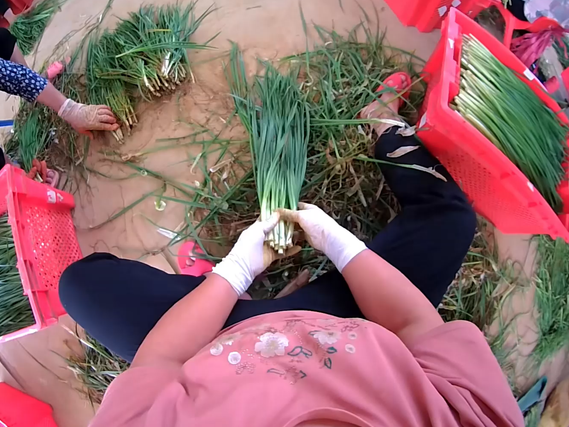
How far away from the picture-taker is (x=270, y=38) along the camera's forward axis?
0.74 m

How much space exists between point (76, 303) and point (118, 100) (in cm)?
65.2

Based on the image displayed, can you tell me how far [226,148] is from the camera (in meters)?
0.70

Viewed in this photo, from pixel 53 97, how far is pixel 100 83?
214 millimetres

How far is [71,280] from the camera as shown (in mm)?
335

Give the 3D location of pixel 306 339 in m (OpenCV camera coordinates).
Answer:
(0.026, 0.131, 0.252)

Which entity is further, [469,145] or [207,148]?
[207,148]

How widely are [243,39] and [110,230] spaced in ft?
2.48

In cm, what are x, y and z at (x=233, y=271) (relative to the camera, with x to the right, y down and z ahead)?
(-8.0, 9.3, 40.6)

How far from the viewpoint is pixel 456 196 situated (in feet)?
1.34

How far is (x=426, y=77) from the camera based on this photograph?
697mm

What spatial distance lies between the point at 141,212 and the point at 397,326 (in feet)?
2.22

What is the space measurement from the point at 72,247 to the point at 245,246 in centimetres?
59.8

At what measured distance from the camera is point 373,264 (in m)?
0.39

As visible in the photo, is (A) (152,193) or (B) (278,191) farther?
(A) (152,193)

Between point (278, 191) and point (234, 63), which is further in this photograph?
point (234, 63)

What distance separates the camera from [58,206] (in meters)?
0.58

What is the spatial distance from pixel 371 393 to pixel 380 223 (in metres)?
0.53

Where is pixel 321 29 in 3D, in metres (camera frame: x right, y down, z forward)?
(0.149, -0.631, 0.745)

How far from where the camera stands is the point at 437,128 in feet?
1.56

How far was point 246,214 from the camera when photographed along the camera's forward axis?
0.66 m
